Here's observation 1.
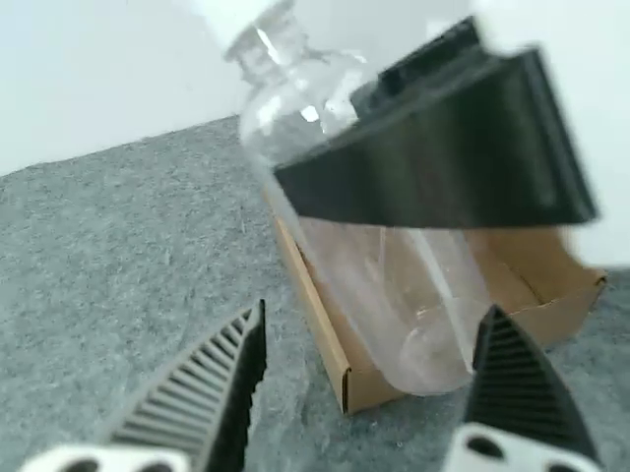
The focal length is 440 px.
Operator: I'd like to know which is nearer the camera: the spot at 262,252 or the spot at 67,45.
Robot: spot at 262,252
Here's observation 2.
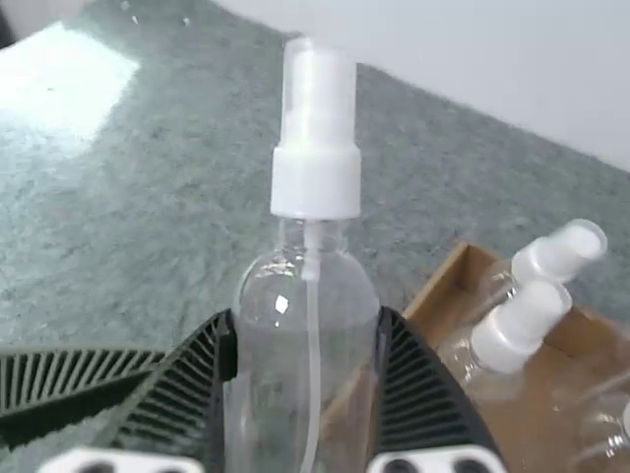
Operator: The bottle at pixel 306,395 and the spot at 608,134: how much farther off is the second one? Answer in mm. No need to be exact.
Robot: 275
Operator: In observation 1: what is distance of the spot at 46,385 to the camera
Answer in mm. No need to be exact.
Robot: 261
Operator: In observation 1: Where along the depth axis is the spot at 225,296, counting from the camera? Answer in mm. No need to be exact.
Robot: 287
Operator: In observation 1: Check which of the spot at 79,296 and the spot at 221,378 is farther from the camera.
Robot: spot at 79,296
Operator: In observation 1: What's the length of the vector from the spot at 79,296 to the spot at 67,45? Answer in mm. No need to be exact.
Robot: 240
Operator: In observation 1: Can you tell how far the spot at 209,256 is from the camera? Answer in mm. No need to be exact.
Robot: 310
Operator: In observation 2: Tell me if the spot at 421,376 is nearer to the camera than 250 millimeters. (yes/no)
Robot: yes
